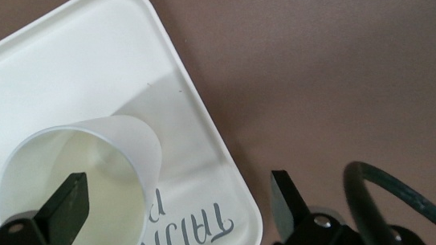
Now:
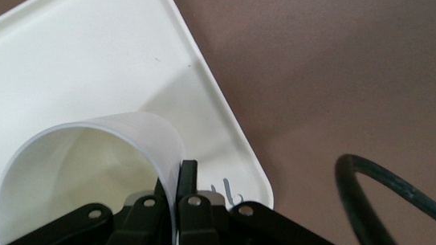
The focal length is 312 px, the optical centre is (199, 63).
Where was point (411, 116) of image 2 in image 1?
[403, 143]
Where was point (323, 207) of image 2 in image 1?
hidden
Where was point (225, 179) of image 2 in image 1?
[215, 203]
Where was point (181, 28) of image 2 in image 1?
[172, 54]
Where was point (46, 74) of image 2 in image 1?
[41, 97]
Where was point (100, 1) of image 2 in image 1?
[94, 27]
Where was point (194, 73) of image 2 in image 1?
[185, 98]
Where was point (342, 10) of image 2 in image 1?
[332, 37]
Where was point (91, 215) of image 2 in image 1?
on the gripper
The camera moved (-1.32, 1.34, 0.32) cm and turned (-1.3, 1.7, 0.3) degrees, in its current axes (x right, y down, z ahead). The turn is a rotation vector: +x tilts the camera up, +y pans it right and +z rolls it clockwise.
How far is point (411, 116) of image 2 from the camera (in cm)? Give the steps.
In image 1: (403, 143)
Lens distortion: small
With the camera's turn undone = (403, 143) rotated by (1.3, -1.7, -0.3) degrees = (389, 133)
Shift in x = 389 - 411 = -22 px
Pixels from centre = 389 - 199 = 190 px
Depth = (focal length · move right - pixels from centre · move ahead) / shift = (312 · (-1.32) - 190 · 0.32) / (-22) = (-411.84 - 60.8) / (-22) = -472.64 / (-22) = 21.5 cm
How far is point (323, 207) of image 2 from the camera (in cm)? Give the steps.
In image 1: hidden, so can't triangulate
Depth by eye ≈ 22.3 cm
